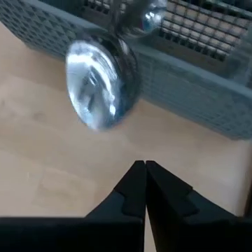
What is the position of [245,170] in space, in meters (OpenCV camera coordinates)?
(0.135, 0.050, 0.255)

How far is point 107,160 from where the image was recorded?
0.27 meters

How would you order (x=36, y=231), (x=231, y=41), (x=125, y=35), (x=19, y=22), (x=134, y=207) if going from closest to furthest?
(x=36, y=231) → (x=134, y=207) → (x=125, y=35) → (x=19, y=22) → (x=231, y=41)

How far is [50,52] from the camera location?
0.881 feet

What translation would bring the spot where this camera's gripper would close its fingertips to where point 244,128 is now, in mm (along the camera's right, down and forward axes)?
(97, -17, 93)

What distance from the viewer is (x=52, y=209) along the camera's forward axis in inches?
10.24

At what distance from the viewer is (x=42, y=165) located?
269mm

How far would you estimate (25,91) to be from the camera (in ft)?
0.93

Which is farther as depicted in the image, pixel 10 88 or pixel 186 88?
pixel 10 88

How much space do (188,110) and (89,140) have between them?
11.9 centimetres

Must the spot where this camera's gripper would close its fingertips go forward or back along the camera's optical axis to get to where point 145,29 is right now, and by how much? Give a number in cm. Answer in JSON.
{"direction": "forward", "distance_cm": 5.0}

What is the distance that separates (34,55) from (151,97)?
0.16 meters

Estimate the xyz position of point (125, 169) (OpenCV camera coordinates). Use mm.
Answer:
(-1, 50, 264)

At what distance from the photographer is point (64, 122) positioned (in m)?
0.28

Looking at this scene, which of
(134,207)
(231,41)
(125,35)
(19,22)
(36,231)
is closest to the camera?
(36,231)

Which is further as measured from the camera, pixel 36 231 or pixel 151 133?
pixel 151 133

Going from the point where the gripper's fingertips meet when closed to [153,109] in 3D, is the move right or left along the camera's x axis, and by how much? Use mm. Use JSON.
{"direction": "right", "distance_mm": 24}

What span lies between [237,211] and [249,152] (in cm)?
6.6

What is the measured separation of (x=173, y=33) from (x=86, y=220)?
282 millimetres

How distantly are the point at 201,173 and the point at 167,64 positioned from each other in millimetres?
154

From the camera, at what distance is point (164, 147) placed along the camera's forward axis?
265 mm

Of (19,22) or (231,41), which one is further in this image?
(231,41)

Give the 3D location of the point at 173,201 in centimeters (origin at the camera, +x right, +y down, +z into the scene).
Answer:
(1.4, 2.2, 6.5)

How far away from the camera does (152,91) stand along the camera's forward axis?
223 millimetres

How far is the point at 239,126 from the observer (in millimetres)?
204

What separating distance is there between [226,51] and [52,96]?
0.22 meters

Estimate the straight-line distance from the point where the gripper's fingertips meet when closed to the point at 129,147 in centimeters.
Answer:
15.8
